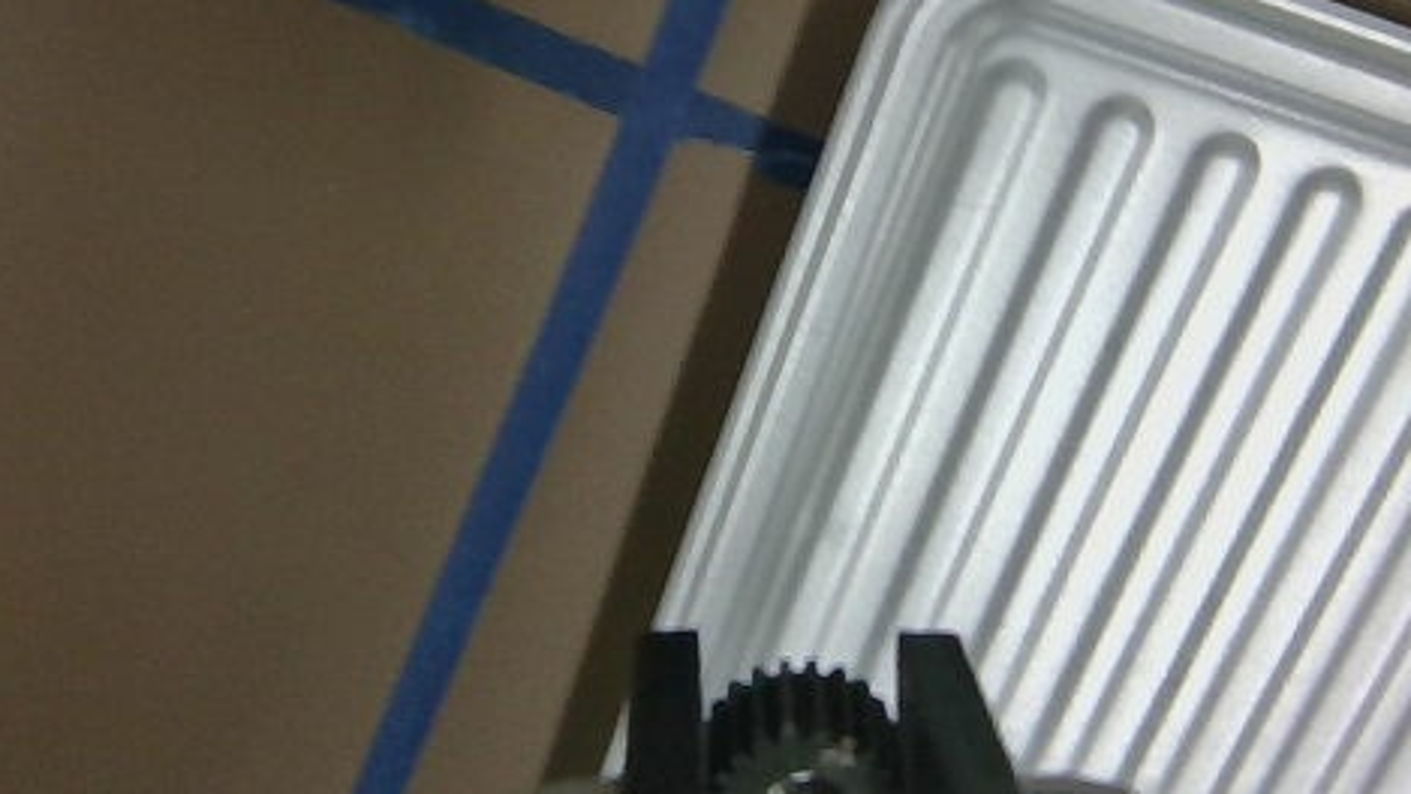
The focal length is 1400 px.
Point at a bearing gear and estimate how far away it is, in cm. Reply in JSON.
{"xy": [798, 741], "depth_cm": 13.7}
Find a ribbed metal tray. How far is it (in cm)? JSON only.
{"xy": [1201, 368], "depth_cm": 25.8}
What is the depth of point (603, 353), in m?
0.257
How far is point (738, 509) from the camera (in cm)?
26.2
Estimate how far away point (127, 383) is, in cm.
25.7
